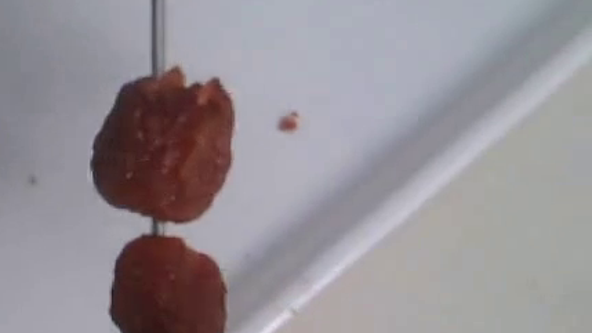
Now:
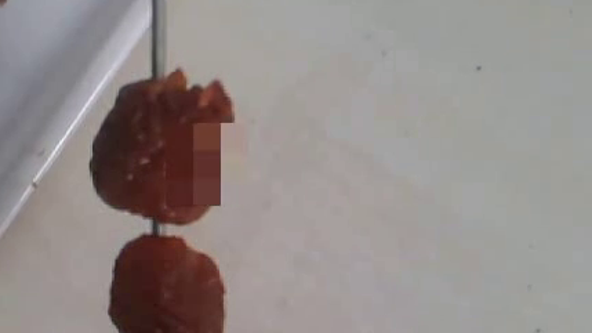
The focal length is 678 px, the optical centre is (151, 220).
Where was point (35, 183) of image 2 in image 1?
[295, 312]
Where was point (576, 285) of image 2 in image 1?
out of view
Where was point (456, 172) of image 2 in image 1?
out of view
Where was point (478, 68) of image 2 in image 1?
out of view
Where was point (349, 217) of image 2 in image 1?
out of view
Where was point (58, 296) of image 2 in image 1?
out of view
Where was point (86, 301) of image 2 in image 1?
out of view
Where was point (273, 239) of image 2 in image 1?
out of view
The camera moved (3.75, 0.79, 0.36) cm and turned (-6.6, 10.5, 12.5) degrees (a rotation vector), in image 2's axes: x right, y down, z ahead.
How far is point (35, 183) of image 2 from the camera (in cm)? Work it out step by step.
Match in image 1: (295, 312)
Lens distortion: small
Without the rotation = (295, 312) rotated by (6.6, -10.5, -12.5) degrees = (176, 214)
Parallax in x = 176 - 35 = 141 px
Pixels from centre = 176 - 151 = 25 px
Depth = (focal length * move right - pixels from centre * move ahead) / parallax = (678 * 3.75 - 25 * 0.36) / 141 = (2542.5 - 9) / 141 = 2533.5 / 141 = 18.0 cm
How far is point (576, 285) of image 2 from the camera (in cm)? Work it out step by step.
Match in image 1: out of view, so can't triangulate
Depth by eye ≈ 16.2 cm
